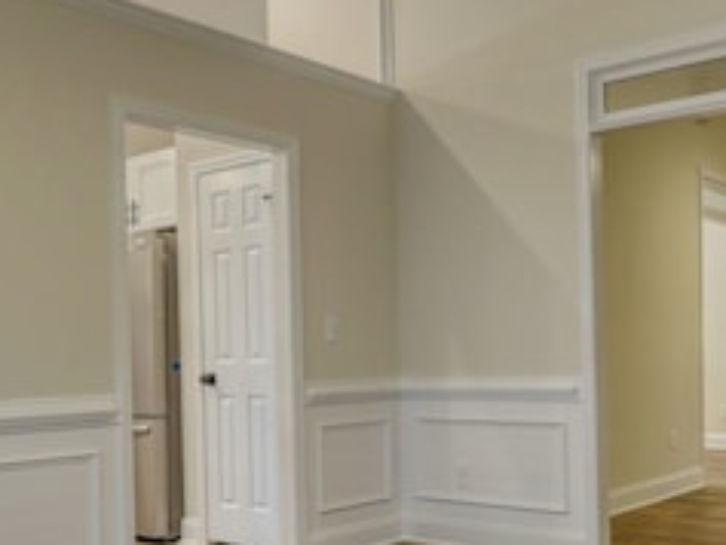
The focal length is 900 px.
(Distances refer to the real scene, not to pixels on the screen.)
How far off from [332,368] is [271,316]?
16.4 inches

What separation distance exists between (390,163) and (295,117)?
28.2 inches

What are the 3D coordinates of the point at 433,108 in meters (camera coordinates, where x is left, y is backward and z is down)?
(-0.40, -5.04, -0.88)

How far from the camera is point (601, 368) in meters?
4.39

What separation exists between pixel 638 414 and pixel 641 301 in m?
0.77

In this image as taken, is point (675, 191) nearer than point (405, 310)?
No

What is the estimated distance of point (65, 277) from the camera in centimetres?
370

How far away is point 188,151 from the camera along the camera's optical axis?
5321mm

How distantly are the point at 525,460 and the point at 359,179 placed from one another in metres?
1.75

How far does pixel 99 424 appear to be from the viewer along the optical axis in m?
3.75

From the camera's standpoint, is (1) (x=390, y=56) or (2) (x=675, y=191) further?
(2) (x=675, y=191)

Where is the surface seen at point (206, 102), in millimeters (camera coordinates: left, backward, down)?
(689, -4250, -748)

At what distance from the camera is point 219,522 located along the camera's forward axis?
5.04 m

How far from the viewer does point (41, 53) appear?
3706 millimetres

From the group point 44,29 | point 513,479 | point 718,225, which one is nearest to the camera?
point 44,29

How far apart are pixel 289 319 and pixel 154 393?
4.04 ft

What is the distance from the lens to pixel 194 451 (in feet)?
17.1

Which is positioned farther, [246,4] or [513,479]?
[246,4]

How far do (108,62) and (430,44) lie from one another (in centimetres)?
187

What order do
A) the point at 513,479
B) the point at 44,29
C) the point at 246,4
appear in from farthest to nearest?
the point at 246,4
the point at 513,479
the point at 44,29

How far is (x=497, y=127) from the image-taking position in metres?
4.79

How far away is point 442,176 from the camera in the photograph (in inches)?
196

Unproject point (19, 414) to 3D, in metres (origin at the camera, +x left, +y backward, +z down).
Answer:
(1.29, -3.50, 0.55)
